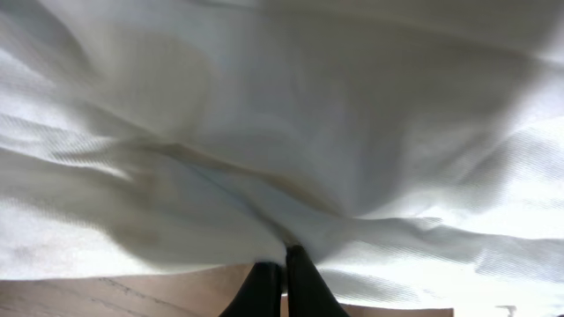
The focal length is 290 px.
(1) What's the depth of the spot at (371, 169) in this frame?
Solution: 10.5cm
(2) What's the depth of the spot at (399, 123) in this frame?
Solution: 9.9cm
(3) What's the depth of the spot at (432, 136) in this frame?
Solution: 10.1cm
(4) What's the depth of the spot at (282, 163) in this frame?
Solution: 10.1cm
